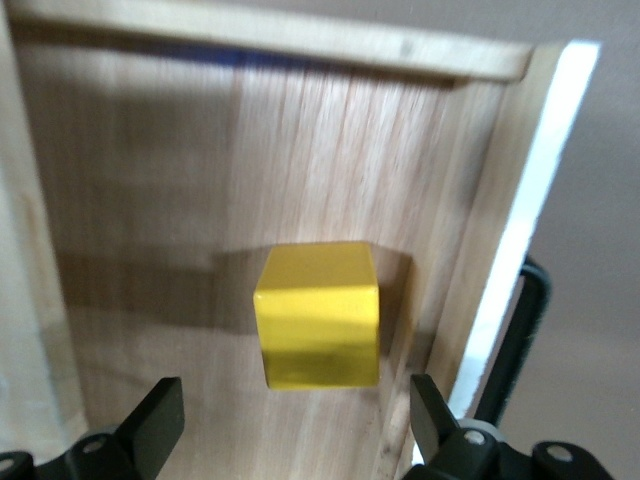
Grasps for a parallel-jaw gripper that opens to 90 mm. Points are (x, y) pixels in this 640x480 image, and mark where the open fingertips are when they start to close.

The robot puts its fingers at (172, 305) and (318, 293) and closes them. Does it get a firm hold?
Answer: No

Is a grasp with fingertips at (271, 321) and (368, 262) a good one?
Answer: No

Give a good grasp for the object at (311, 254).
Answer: [[246, 307], [397, 304]]

